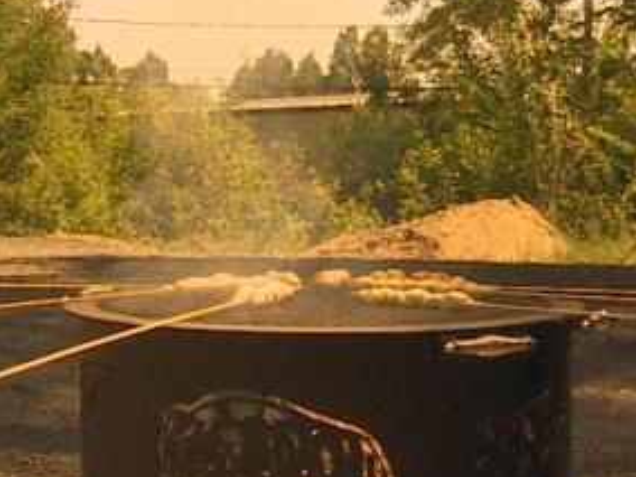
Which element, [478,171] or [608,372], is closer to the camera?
[608,372]

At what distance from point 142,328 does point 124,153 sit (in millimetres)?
50849

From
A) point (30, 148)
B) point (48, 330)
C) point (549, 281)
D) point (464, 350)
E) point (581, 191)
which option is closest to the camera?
point (464, 350)

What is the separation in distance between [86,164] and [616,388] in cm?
3949

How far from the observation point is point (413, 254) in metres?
14.9

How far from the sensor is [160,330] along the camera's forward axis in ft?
8.36

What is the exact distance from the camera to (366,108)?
45.9m

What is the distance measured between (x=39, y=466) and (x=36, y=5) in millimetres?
38585

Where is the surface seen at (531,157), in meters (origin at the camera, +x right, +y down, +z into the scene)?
(5.21, -1.96, 30.63)

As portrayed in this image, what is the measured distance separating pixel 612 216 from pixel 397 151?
72.8 feet

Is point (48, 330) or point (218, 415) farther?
point (48, 330)

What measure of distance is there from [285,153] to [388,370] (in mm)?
56883

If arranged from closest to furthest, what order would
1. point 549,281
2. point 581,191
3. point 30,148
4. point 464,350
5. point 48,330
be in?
point 464,350 < point 48,330 < point 549,281 < point 581,191 < point 30,148

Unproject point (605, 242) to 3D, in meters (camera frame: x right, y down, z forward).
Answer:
(4.26, 0.07, 18.62)

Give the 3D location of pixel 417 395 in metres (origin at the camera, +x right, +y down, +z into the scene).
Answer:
(0.19, 0.30, 2.44)

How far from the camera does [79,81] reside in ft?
159

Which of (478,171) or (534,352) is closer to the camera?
(534,352)

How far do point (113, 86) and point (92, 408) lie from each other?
50.6 m

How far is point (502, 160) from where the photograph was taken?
32.7 metres

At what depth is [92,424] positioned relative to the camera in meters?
2.74

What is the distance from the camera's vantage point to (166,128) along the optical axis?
57418 millimetres

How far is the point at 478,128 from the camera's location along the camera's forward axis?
33872mm

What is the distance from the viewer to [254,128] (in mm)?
70787
